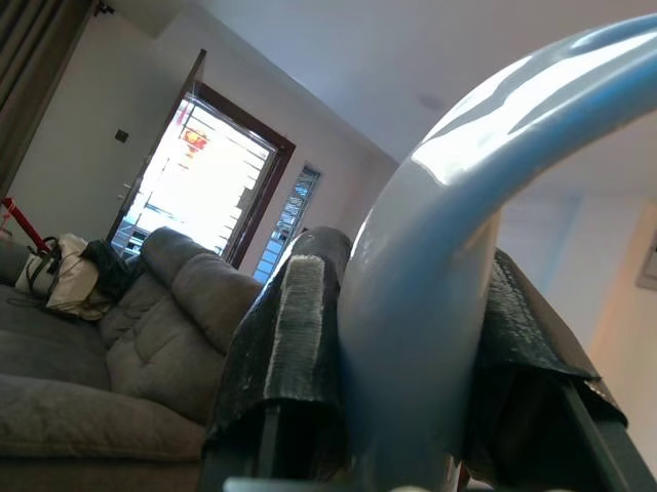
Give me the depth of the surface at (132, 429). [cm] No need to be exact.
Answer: 91 cm
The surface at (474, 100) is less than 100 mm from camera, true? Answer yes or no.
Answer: Yes
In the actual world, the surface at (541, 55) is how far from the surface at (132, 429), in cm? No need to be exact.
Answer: 105 cm
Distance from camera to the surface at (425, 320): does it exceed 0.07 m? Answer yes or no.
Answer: No
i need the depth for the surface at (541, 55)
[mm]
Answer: 65 mm
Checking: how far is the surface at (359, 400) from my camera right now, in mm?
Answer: 60 mm
